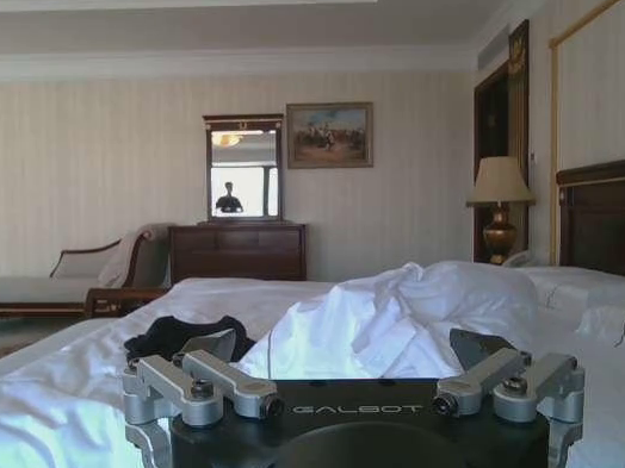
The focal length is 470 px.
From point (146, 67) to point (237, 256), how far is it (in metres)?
2.034

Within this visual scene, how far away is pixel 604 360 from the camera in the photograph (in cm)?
122.5

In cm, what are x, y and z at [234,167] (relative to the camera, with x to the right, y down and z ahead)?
(-72.1, -61.9, 435.5)

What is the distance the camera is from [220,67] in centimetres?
436.0

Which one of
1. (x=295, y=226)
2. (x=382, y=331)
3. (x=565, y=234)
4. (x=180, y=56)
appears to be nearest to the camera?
(x=382, y=331)

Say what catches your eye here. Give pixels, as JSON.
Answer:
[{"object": "black T-shirt", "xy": [186, 336]}]

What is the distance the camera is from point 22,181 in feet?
14.659

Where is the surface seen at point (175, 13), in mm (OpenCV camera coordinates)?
(-1017, -1646, 3480)

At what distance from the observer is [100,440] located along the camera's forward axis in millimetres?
831

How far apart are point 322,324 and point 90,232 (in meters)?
4.153

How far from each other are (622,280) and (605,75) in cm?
105.0

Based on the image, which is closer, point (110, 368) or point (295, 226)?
point (110, 368)

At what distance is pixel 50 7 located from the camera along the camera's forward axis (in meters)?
3.376

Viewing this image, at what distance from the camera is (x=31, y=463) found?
0.802 meters

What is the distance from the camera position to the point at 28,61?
4384mm

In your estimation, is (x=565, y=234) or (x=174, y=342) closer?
(x=174, y=342)

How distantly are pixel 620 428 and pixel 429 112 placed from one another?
12.541 feet

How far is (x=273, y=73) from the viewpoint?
4348mm
